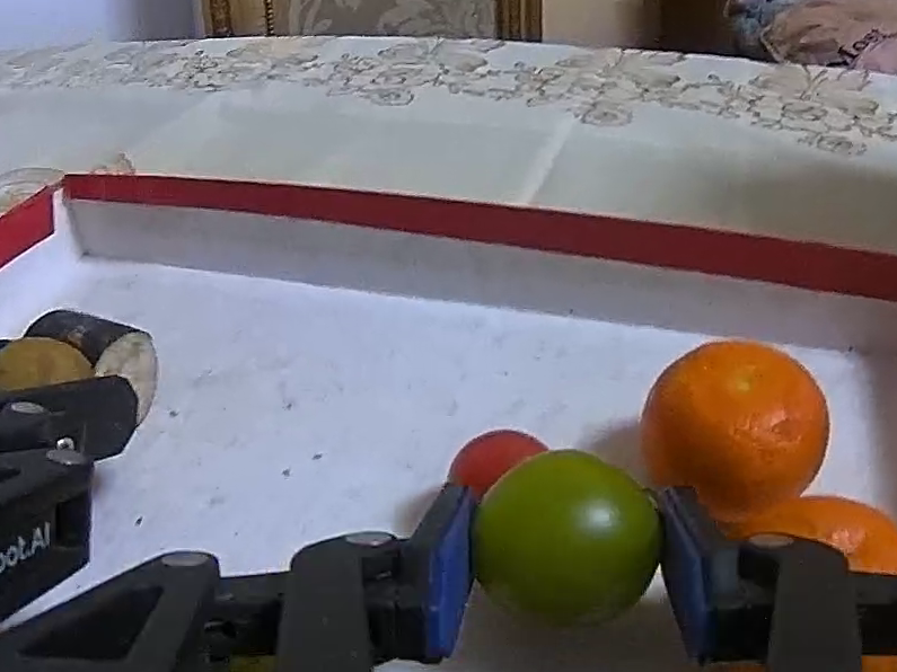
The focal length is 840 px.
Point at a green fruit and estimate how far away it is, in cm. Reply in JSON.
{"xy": [563, 531], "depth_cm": 12.4}
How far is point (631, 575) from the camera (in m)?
0.126
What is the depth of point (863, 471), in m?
0.204
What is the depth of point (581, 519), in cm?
12.5
